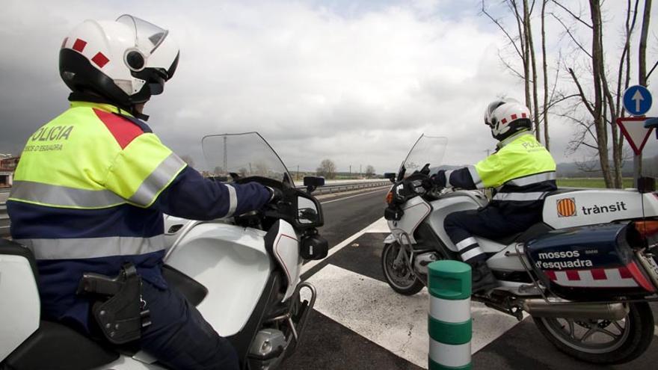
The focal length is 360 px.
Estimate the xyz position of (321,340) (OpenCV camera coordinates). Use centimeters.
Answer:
(-6, 139, 317)

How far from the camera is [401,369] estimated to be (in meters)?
2.70

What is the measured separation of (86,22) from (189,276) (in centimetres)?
146

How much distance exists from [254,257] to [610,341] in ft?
9.46

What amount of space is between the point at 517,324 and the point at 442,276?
190 cm

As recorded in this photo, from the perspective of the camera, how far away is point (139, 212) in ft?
5.16

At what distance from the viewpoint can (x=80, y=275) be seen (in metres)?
1.39

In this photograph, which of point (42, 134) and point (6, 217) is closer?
point (42, 134)

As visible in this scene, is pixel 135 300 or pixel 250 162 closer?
pixel 135 300

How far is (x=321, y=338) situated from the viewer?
10.5 ft

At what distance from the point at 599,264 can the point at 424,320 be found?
1694 mm

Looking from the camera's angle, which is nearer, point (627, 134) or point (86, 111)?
point (86, 111)

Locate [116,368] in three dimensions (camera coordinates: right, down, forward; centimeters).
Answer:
(-88, 76, 147)

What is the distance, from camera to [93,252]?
1.41 metres

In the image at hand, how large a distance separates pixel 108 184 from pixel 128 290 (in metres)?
0.44

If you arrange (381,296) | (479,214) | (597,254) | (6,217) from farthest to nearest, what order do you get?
(6,217)
(381,296)
(479,214)
(597,254)

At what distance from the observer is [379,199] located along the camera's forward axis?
21000 millimetres

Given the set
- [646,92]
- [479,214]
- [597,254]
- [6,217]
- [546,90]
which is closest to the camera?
[597,254]

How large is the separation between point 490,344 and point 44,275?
10.5ft

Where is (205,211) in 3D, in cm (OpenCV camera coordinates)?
(-59, 13, 171)

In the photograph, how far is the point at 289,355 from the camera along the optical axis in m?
2.37

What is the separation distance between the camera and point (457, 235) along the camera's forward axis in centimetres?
337
